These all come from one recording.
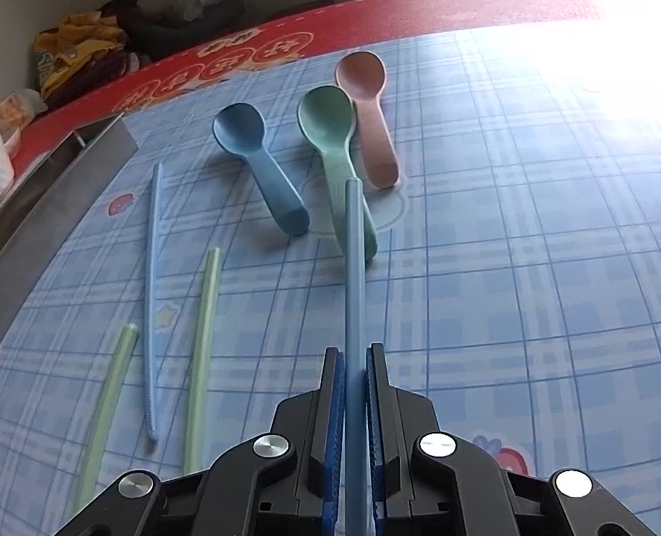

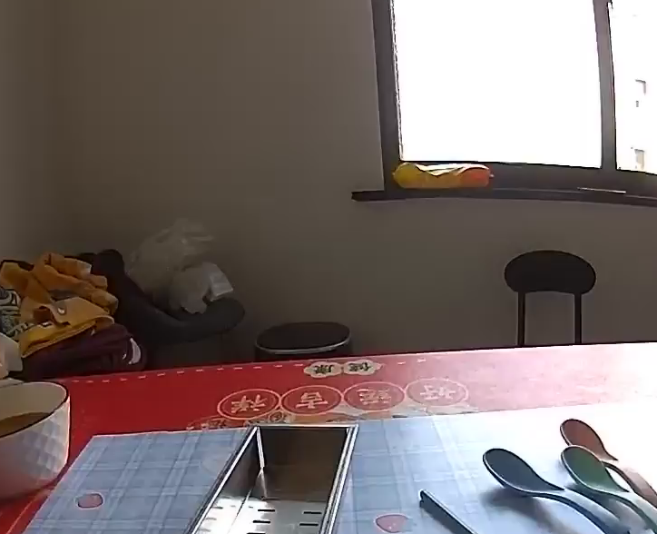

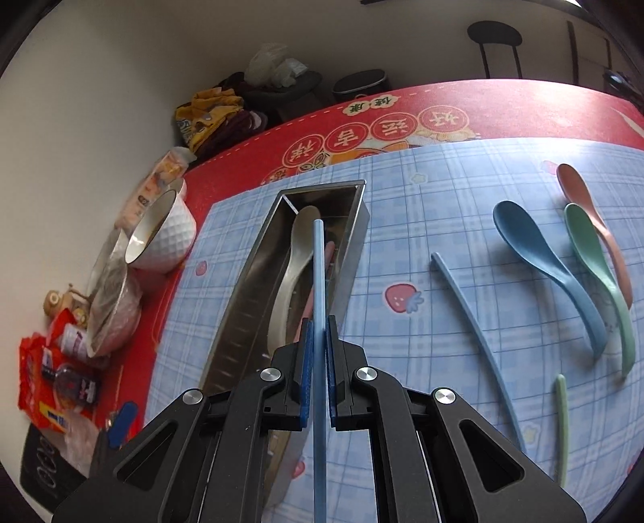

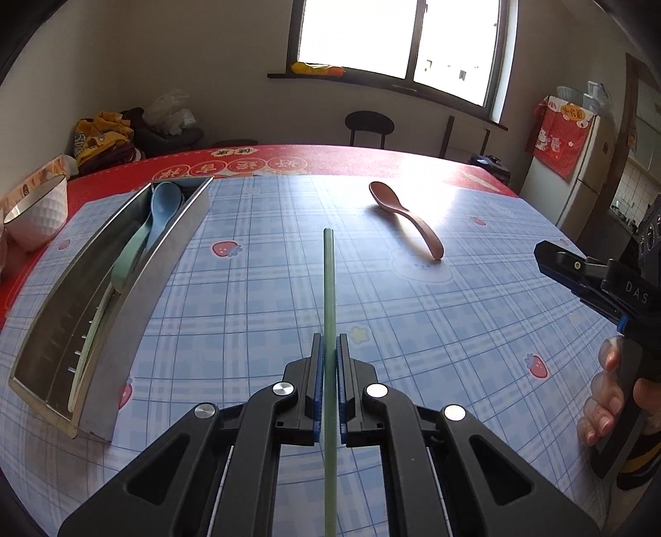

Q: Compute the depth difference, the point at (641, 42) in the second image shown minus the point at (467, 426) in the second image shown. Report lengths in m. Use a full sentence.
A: Behind the point at (467, 426) in the second image shown, at a greater camera distance, sits the point at (641, 42) in the second image shown, by 0.979 m.
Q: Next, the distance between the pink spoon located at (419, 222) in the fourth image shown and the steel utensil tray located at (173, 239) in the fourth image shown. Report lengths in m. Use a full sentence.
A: Taking depth into account, the pink spoon located at (419, 222) in the fourth image shown and the steel utensil tray located at (173, 239) in the fourth image shown are 0.242 m apart.
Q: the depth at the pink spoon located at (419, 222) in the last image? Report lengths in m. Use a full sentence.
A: The distance from the camera to the pink spoon located at (419, 222) in the last image is 0.260 m.
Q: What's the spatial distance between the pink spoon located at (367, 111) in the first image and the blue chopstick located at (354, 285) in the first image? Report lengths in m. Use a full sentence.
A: The distance from the pink spoon located at (367, 111) in the first image to the blue chopstick located at (354, 285) in the first image is 0.136 m.
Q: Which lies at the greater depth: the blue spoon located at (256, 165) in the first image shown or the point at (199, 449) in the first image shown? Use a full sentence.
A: Measured from the camera, the farther of the blue spoon located at (256, 165) in the first image shown and the point at (199, 449) in the first image shown is the blue spoon located at (256, 165) in the first image shown.
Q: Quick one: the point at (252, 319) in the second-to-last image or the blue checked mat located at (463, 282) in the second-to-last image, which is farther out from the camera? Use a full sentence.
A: Between the blue checked mat located at (463, 282) in the second-to-last image and the point at (252, 319) in the second-to-last image, the one lying at greater depth is the point at (252, 319) in the second-to-last image.
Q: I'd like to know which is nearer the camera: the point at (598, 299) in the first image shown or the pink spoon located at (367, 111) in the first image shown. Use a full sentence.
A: Between the point at (598, 299) in the first image shown and the pink spoon located at (367, 111) in the first image shown, the one more in the foreground is the point at (598, 299) in the first image shown.
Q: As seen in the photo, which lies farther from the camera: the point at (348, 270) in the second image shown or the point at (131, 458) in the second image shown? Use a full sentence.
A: For the point at (348, 270) in the second image shown versus the point at (131, 458) in the second image shown, the deeper object is the point at (348, 270) in the second image shown.
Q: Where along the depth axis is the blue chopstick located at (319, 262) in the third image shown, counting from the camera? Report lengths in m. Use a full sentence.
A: From where the picture was taken, the blue chopstick located at (319, 262) in the third image shown is about 0.144 m away.
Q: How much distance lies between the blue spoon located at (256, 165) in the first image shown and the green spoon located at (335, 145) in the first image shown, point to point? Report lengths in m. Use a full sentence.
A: The vector from the blue spoon located at (256, 165) in the first image shown to the green spoon located at (335, 145) in the first image shown has a length of 0.045 m.
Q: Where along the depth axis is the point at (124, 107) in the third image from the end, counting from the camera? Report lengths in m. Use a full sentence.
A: The distance between the lens and the point at (124, 107) in the third image from the end is 1.394 m.
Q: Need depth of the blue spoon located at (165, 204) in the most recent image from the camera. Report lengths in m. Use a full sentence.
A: The camera sees the blue spoon located at (165, 204) in the most recent image at a depth of 0.231 m.
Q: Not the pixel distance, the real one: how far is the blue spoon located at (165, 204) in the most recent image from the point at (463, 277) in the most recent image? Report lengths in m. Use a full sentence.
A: Measured point to point, the blue spoon located at (165, 204) in the most recent image and the point at (463, 277) in the most recent image are 0.324 m apart.
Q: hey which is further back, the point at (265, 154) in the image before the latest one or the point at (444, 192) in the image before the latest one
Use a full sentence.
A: Comparing how far the point at (265, 154) in the image before the latest one and the point at (444, 192) in the image before the latest one are from the camera, the farther is the point at (265, 154) in the image before the latest one.
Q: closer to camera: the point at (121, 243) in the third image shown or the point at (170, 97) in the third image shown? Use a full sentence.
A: Of the point at (121, 243) in the third image shown and the point at (170, 97) in the third image shown, the one in front from the camera's view is the point at (121, 243) in the third image shown.
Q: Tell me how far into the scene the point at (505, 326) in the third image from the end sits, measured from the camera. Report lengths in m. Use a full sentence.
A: The distance from the camera to the point at (505, 326) in the third image from the end is 1.479 m.
